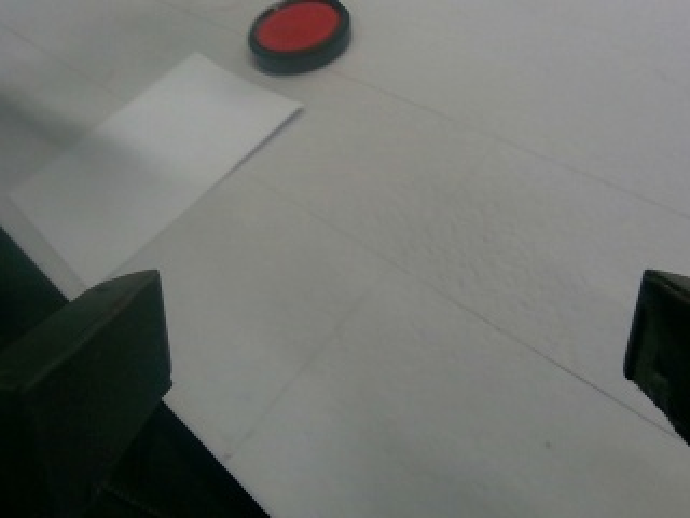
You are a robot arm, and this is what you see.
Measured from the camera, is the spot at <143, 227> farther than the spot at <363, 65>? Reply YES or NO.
NO

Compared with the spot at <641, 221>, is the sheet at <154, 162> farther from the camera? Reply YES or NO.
YES

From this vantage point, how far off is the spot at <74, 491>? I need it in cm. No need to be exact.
About 7 cm

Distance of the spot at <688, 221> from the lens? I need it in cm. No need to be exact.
About 20 cm

